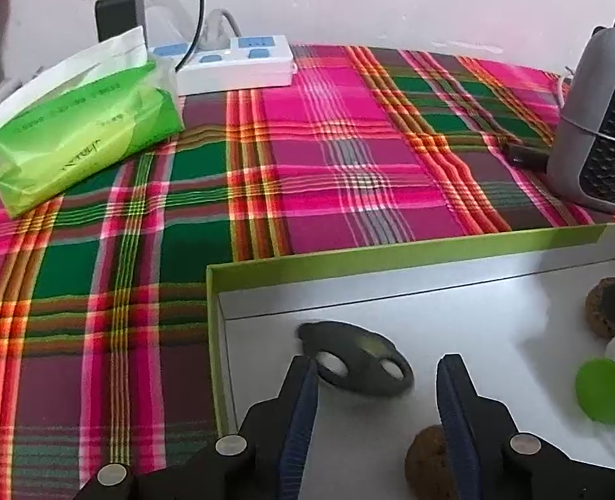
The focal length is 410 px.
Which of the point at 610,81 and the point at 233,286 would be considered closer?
the point at 233,286

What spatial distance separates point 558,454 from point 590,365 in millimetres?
98

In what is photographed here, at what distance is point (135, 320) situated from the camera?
0.168 metres

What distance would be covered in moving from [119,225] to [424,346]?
169mm

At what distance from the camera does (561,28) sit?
16.60 inches

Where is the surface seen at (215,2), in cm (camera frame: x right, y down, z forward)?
(-11.5, -27.8, 39.4)

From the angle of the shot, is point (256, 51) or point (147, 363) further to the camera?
point (256, 51)

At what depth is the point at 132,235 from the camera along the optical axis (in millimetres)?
204

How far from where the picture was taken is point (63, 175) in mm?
215

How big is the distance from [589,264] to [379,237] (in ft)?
0.428

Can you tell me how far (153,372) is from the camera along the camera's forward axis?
15.3cm

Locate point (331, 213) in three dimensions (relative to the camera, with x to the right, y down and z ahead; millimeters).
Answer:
(13, -19, 219)

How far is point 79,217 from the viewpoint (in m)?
0.213

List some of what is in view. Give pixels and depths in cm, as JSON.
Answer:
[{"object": "green round cap", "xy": [606, 388], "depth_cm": 12.7}, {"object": "shallow box", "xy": [409, 256], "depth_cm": 16.4}, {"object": "white power strip", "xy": [237, 61], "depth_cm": 31.1}, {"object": "plaid cloth", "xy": [112, 276], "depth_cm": 18.5}, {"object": "green tissue pack", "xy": [79, 131], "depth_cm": 22.2}]

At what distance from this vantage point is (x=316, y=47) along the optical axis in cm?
40.9

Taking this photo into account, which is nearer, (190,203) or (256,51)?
(190,203)

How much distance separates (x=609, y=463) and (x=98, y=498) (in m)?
0.186

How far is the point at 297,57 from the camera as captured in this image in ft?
1.260
